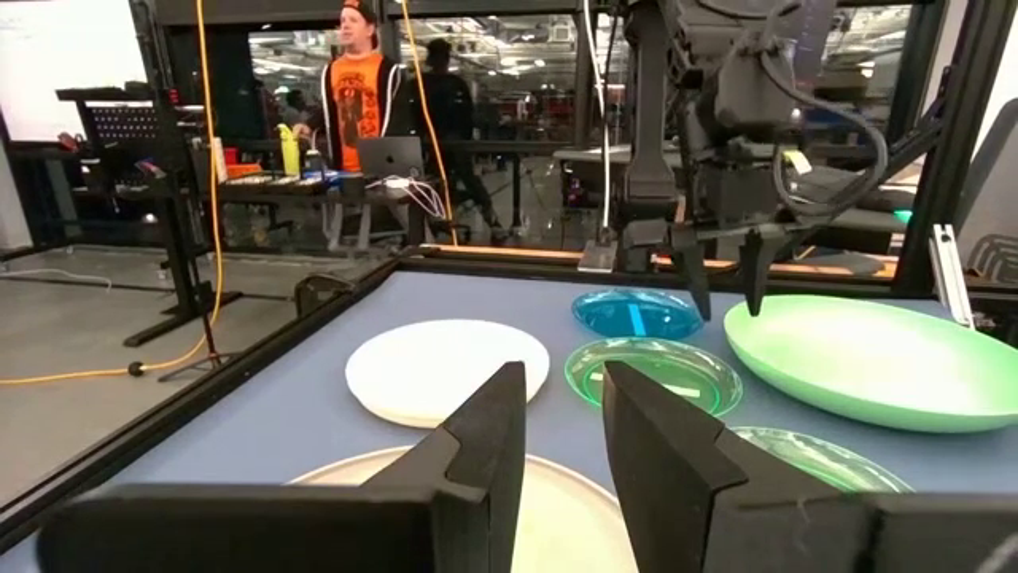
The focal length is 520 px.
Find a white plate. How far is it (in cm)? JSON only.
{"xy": [419, 368], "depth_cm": 49.4}
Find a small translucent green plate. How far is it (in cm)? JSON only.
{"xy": [676, 365], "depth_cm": 50.3}
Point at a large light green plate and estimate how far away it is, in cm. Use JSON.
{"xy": [885, 365], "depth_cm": 50.4}
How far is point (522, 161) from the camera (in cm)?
314.8
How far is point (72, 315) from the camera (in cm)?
245.1
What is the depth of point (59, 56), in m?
2.54
